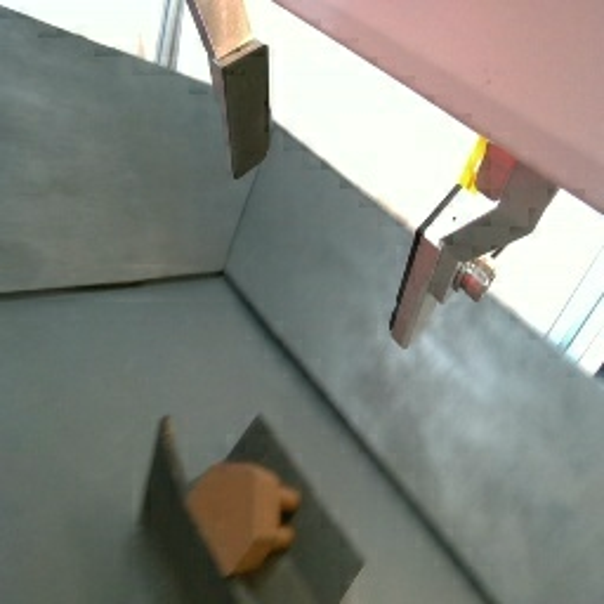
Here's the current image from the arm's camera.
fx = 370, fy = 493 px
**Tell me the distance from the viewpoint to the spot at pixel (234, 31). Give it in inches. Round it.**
5 in

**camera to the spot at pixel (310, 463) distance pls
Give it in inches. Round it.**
14 in

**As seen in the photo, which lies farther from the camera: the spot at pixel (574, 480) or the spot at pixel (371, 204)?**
the spot at pixel (371, 204)

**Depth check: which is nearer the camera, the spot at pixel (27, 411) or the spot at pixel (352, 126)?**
the spot at pixel (27, 411)

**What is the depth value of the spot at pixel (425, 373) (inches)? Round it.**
16 in

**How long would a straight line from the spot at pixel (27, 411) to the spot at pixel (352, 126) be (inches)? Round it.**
20 in

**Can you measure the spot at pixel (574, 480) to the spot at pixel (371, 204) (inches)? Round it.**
13 in

